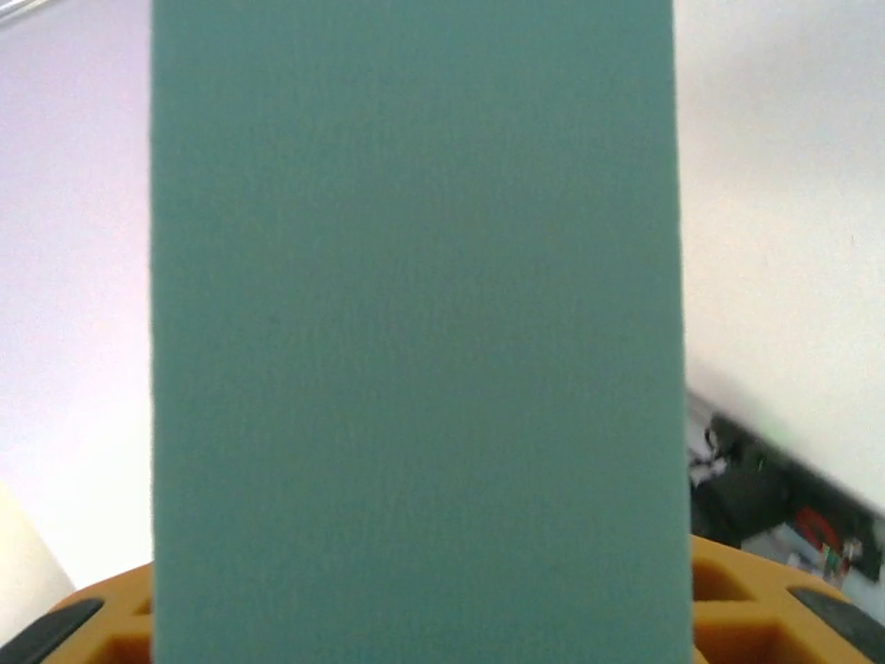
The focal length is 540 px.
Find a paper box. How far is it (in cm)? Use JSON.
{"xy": [416, 318], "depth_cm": 5.0}
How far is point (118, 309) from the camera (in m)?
0.651
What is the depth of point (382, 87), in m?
0.051
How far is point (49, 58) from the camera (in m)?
0.572
